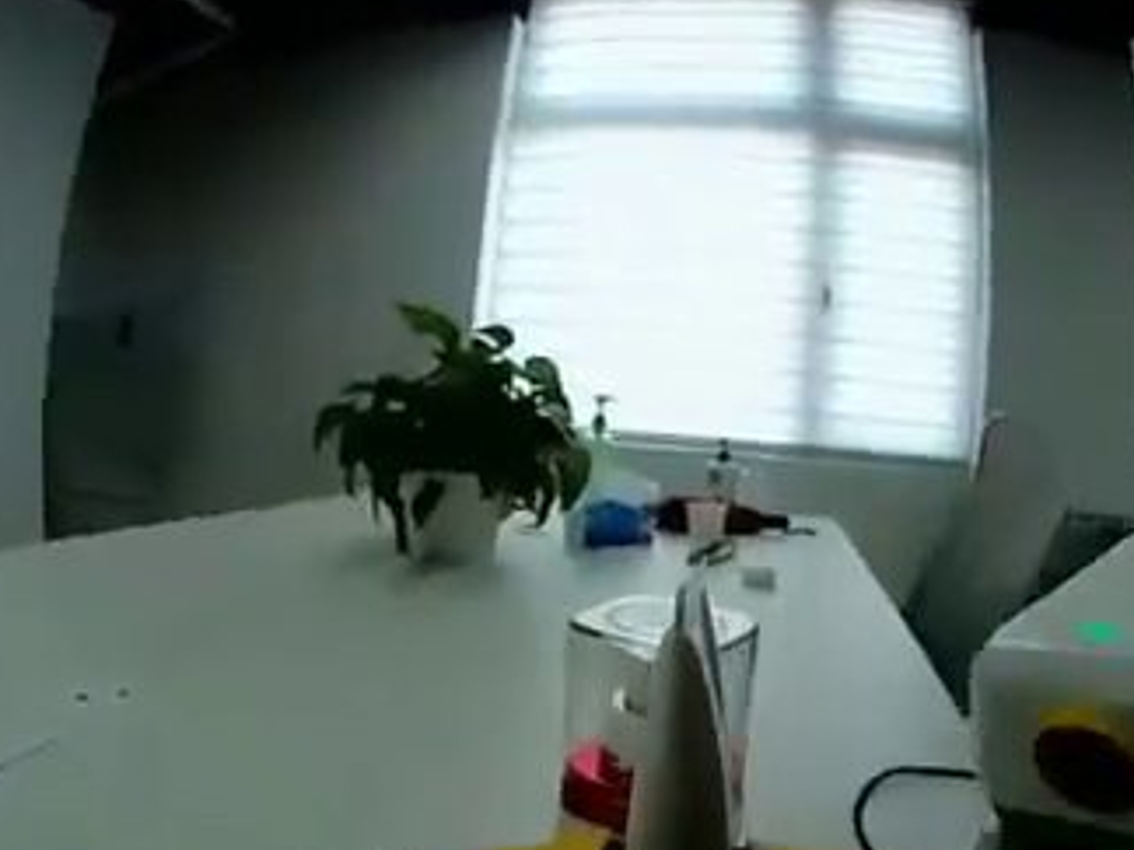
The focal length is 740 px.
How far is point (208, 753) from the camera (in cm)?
36.9
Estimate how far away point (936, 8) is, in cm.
224.5
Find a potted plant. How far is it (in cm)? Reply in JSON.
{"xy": [463, 442], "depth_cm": 94.1}
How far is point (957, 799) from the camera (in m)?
0.406
